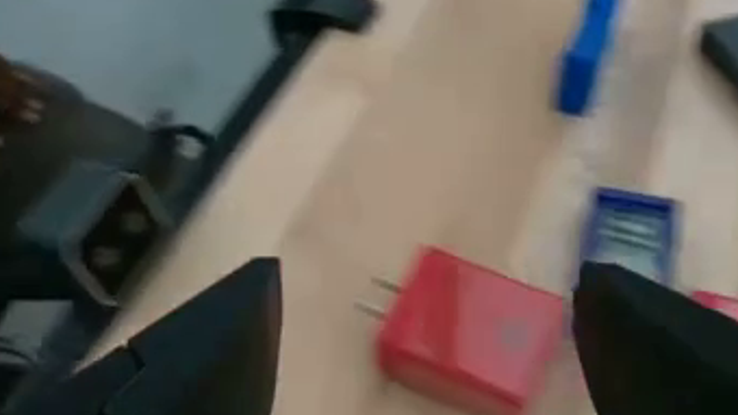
Can I get the width of the red block located at (472, 331) (inches)? Roughly is fine. Digits only.
2
